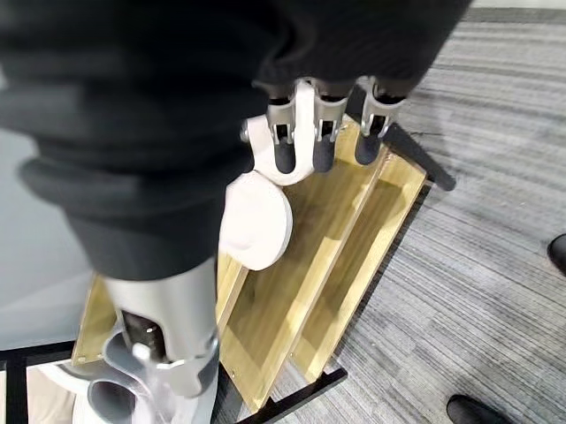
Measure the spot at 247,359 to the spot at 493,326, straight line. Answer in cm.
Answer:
Just about 47.1 centimetres.
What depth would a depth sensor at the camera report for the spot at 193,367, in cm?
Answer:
7.5 centimetres or so.
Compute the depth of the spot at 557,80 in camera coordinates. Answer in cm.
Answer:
Around 48.8 centimetres.
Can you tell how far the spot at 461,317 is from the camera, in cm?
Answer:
Around 55.7 centimetres.
